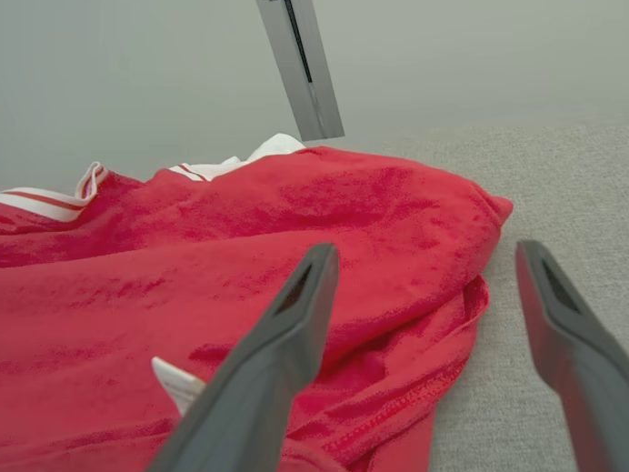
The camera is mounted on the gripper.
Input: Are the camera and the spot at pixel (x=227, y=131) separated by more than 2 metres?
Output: nope
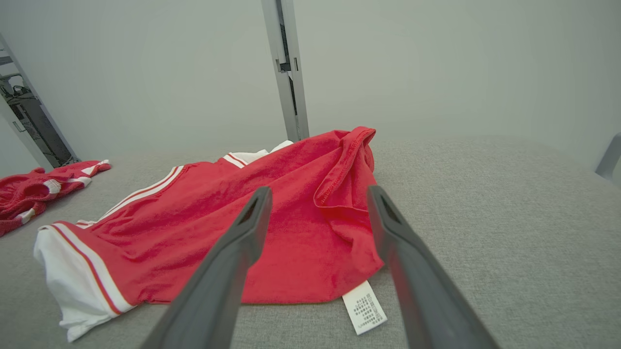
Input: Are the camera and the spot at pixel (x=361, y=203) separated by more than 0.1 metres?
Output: yep
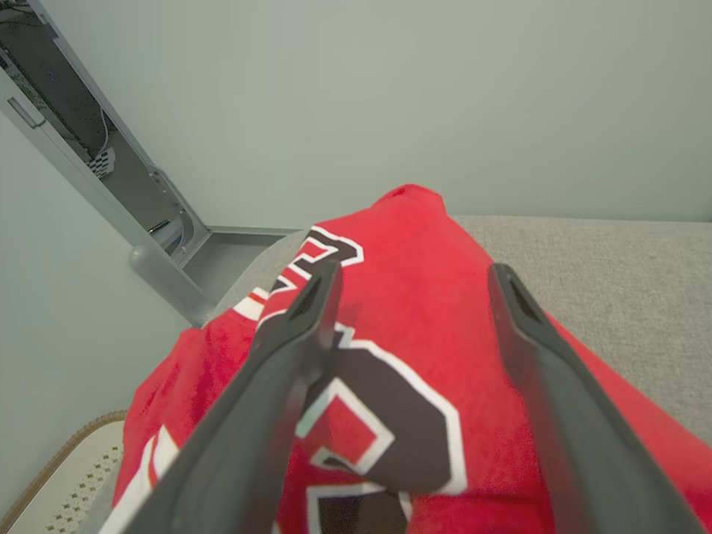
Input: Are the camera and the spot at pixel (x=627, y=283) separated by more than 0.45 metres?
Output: nope
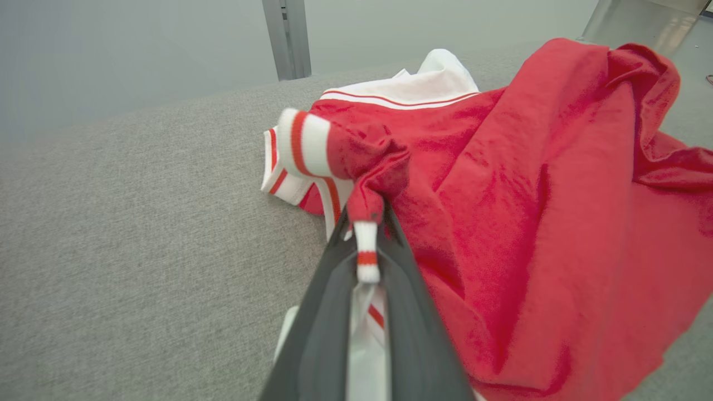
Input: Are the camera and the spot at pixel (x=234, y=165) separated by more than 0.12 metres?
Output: yep
